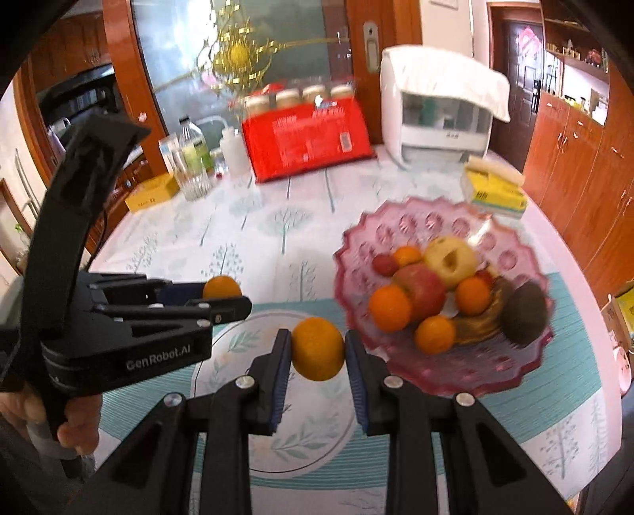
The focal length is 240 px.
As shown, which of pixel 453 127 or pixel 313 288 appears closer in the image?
pixel 313 288

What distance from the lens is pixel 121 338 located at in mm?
68

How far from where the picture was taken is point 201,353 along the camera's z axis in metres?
0.099

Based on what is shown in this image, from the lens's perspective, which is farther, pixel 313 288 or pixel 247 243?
pixel 247 243

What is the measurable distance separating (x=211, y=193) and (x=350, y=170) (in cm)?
34.5

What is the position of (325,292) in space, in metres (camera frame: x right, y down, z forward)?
(0.011, 0.026, 0.316)

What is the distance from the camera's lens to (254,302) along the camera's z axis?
1.047 ft

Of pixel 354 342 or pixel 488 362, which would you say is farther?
pixel 488 362

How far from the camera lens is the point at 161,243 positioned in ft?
1.447

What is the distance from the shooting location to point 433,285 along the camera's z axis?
0.227 metres

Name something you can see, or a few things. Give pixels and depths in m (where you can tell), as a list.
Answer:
- yellow apple (449, 258): 0.261 m
- dark matte avocado (525, 312)

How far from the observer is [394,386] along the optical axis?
0.249 feet

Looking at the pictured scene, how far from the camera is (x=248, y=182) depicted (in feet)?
1.780

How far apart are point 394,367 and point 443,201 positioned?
0.256 meters

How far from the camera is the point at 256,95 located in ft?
1.378

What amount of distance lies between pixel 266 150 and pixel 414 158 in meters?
0.336

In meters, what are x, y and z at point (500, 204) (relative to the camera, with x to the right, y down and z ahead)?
(0.359, -0.134, 0.362)

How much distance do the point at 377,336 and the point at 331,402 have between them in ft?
0.292
